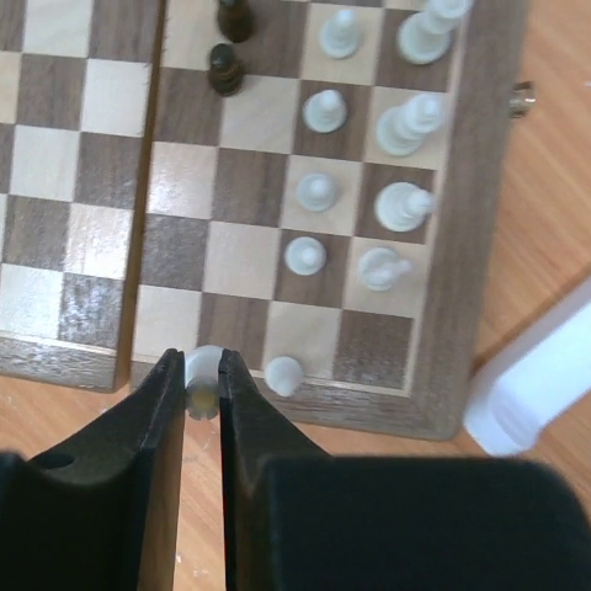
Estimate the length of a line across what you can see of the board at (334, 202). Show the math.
Physical size ~ 14.3 cm
Opposite edges: (151, 179), (493, 222)
Size in pixels = sqrt((493 - 151)**2 + (222 - 179)**2) = 345 px
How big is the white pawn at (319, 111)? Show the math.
Physical size ~ 1.7 cm
Opposite edges: (303, 111), (346, 111)
Size in pixels = 346 - 303 = 43 px
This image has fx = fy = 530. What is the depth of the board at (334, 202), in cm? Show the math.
Depth = focal length * physical size / size in pixels = 530 * 14.3 / 345 = 22.0 cm
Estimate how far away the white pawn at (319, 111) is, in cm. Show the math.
Depth = focal length * physical size / size in pixels = 530 * 1.7 / 43 = 21.0 cm
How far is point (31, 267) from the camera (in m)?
0.236
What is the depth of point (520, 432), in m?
0.219
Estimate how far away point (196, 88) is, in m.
0.221
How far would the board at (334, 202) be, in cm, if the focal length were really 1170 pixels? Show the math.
Depth = focal length * physical size / size in pixels = 1170 * 14.3 / 345 = 48.5 cm
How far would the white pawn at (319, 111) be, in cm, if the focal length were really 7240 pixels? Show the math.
Depth = focal length * physical size / size in pixels = 7240 * 1.7 / 43 = 286.2 cm
